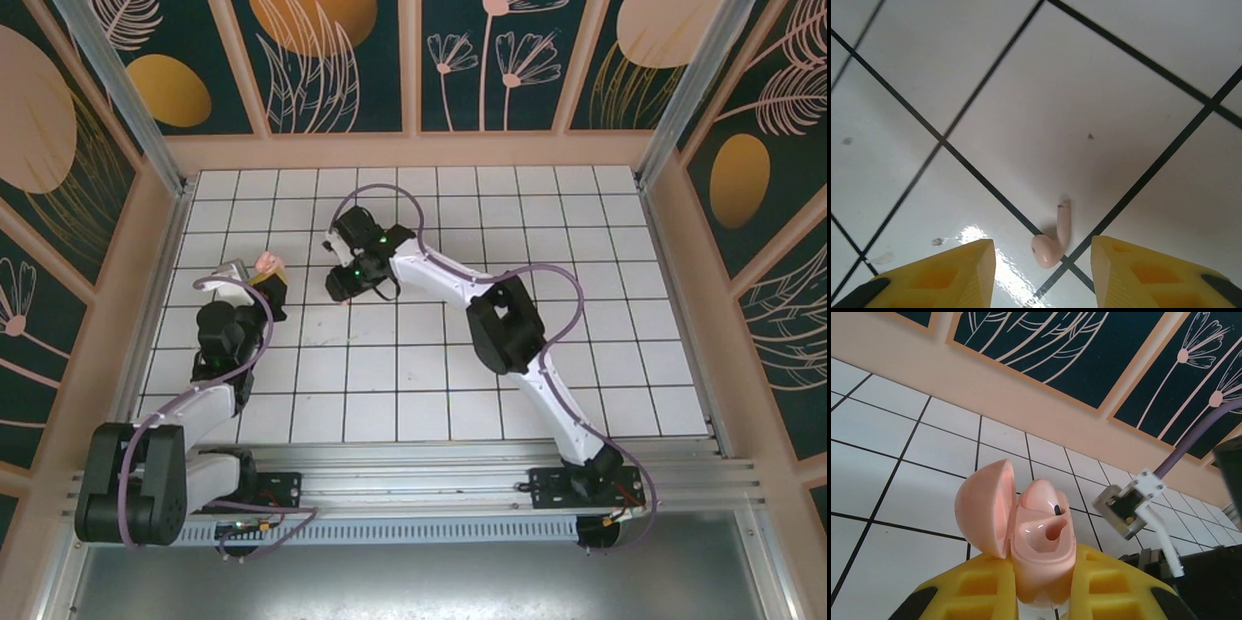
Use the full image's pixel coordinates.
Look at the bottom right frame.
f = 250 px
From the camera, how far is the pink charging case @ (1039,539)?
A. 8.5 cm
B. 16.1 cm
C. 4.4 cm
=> A
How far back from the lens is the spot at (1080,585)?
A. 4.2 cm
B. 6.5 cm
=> B
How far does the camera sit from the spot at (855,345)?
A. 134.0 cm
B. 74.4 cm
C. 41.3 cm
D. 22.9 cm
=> C
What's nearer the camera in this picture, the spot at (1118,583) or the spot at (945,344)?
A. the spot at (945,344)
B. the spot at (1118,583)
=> B
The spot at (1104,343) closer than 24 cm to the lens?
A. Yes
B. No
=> B
